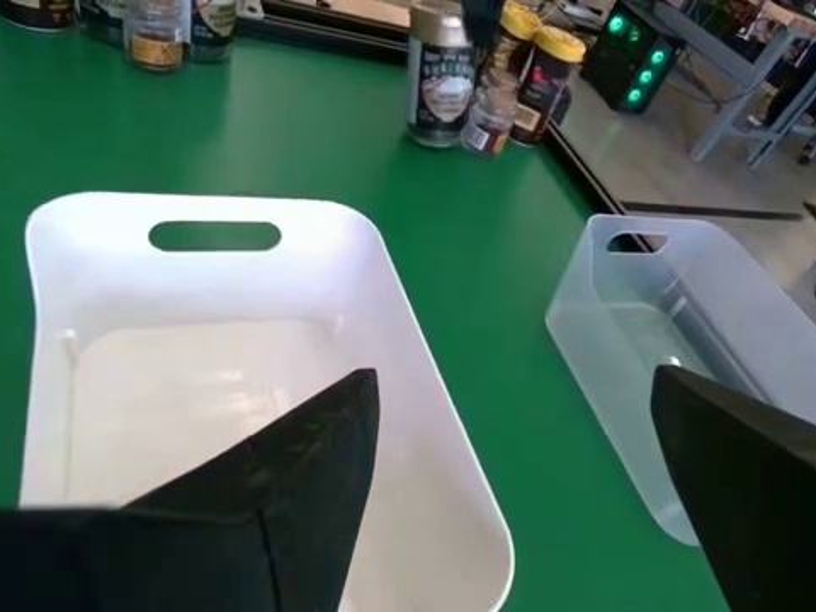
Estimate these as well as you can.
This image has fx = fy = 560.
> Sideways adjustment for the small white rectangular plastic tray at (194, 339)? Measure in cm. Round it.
14 left
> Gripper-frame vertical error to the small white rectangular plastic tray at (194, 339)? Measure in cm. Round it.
6 down
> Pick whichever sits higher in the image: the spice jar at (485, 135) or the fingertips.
the spice jar at (485, 135)
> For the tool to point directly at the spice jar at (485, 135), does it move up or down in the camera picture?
up
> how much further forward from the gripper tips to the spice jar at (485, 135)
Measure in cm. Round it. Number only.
44
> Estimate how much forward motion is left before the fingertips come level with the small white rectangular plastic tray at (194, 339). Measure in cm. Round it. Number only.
16
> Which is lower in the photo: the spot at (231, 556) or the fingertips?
the spot at (231, 556)
